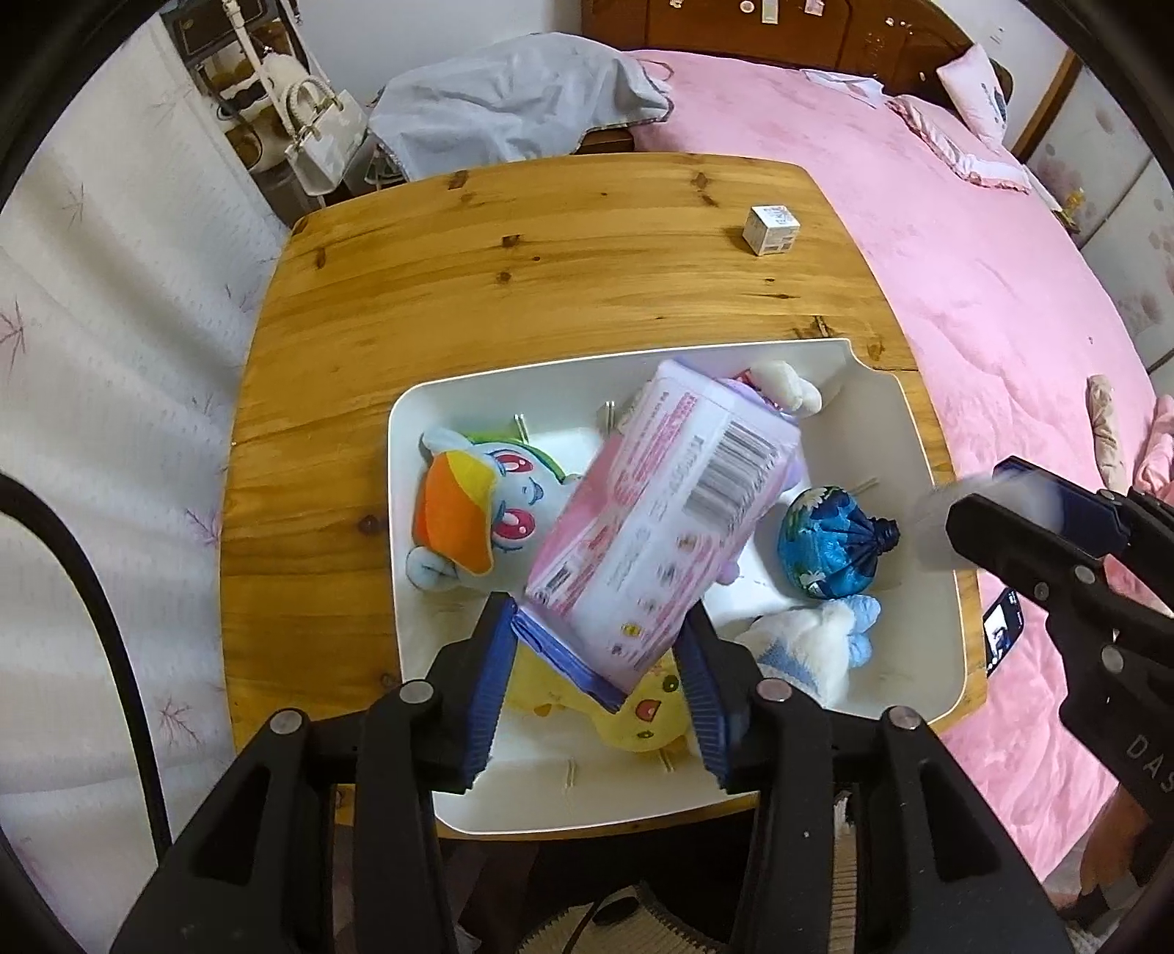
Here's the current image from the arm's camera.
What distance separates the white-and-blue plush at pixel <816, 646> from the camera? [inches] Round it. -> Its depth is about 8in.
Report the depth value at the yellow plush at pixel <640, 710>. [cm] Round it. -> It's about 22cm away.
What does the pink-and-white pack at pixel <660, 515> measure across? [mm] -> It's about 39mm across.
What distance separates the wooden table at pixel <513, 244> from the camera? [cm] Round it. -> About 37cm from the camera.
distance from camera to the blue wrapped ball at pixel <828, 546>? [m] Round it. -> Roughly 0.25m from the viewpoint.
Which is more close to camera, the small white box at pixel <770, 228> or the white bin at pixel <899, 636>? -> The white bin is closer.
